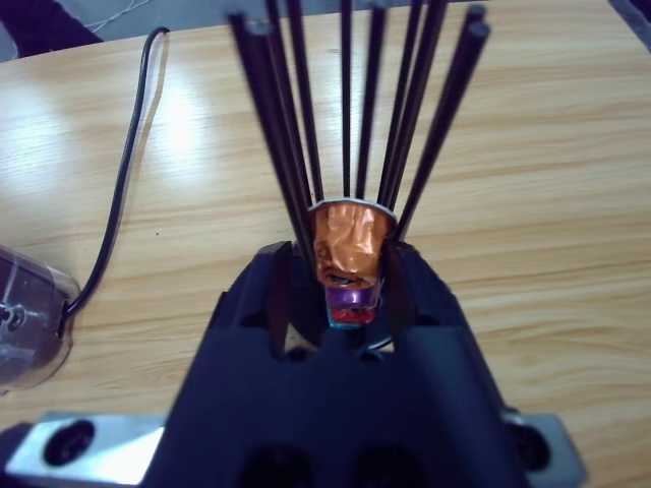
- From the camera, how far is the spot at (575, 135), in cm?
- 29.2 centimeters
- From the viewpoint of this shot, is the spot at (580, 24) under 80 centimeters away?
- Yes
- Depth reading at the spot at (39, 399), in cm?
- 21.4 centimeters
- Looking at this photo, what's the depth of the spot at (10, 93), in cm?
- 34.5 centimeters
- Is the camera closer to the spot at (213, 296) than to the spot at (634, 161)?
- Yes
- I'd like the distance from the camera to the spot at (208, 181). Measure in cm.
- 28.5 centimeters
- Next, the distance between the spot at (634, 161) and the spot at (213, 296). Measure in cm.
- 40.5 centimeters
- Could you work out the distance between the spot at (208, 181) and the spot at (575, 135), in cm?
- 35.9 centimeters
